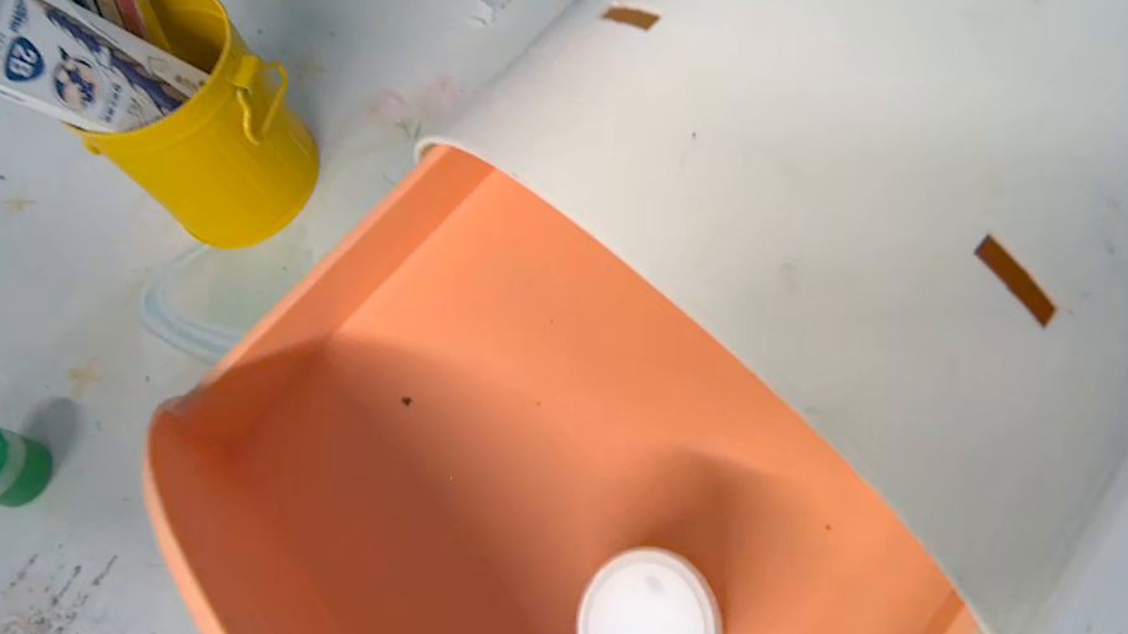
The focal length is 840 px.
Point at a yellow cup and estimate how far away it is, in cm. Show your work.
Position in the image: (222, 158)
Edges: (147, 189), (257, 57)
Size in pixels = sqrt((257 - 147)^2 + (189 - 57)^2) = 172 px
Actual size: about 8.9 cm
Distance from the camera = focal length * actual size / size in pixels = 840 * 8.9 / 172 = 43.5 cm
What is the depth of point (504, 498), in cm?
24.4
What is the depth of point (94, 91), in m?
0.390
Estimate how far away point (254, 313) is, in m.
0.485
